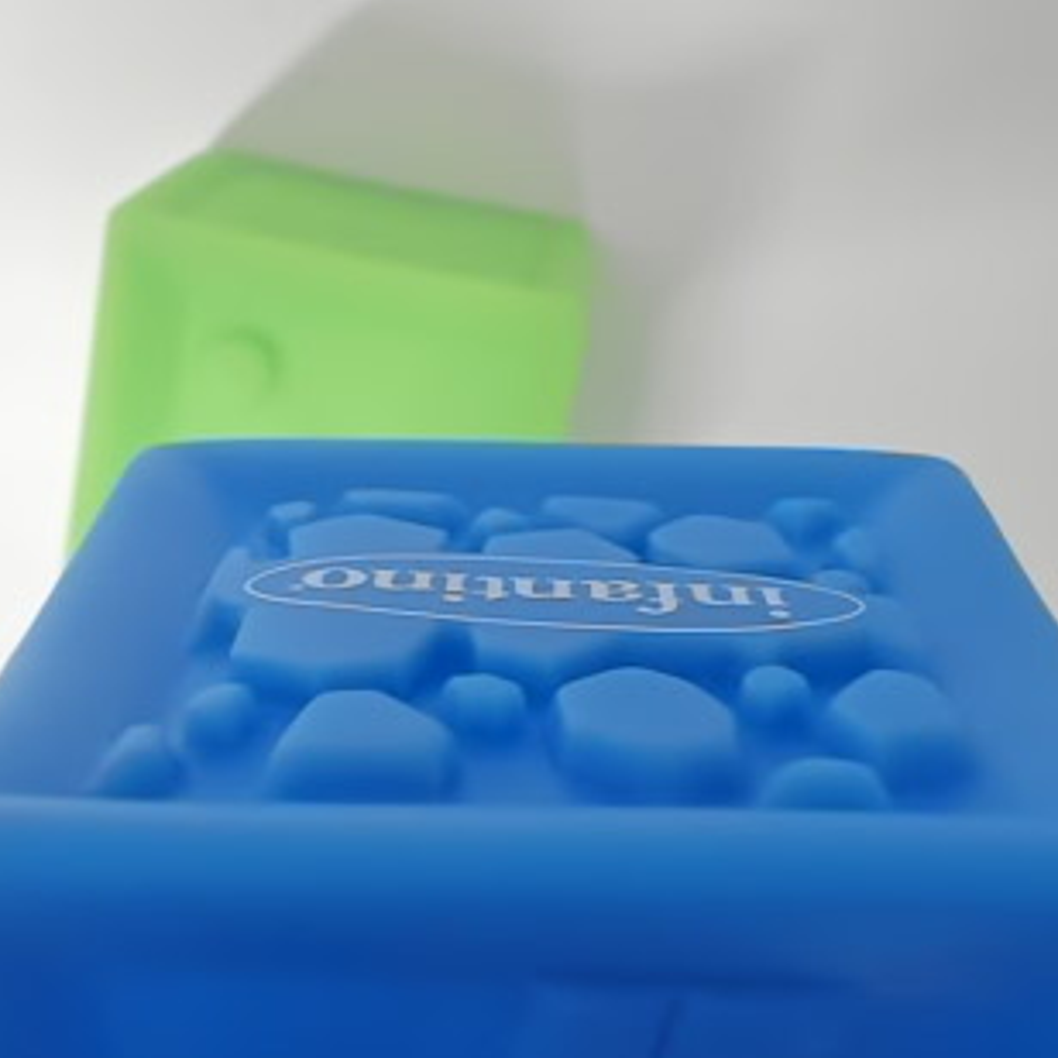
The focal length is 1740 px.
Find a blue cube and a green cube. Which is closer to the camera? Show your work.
Blue cube: at (462, 860), depth ≈ 7.1 cm
Green cube: at (279, 297), depth ≈ 19.3 cm
Compare the depths: 7.1 < 19.3
Closer: blue cube
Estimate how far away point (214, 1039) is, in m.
0.07
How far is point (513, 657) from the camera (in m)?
0.08
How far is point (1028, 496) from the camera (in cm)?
25.0
